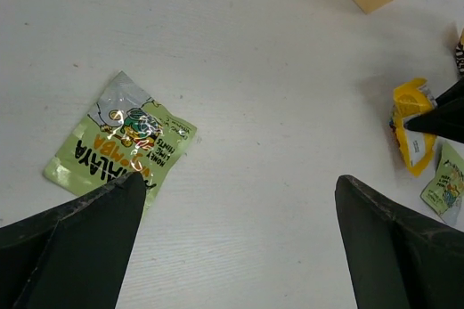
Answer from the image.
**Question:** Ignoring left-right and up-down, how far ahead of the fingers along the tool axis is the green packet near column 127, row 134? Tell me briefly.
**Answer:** Close to 119 mm.

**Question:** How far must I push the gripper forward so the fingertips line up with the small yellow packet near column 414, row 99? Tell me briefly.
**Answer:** 224 mm ahead.

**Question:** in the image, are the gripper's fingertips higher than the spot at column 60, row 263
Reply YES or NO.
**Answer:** YES.

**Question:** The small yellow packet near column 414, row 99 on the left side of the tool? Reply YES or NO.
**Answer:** NO

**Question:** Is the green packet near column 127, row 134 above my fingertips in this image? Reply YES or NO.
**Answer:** YES.

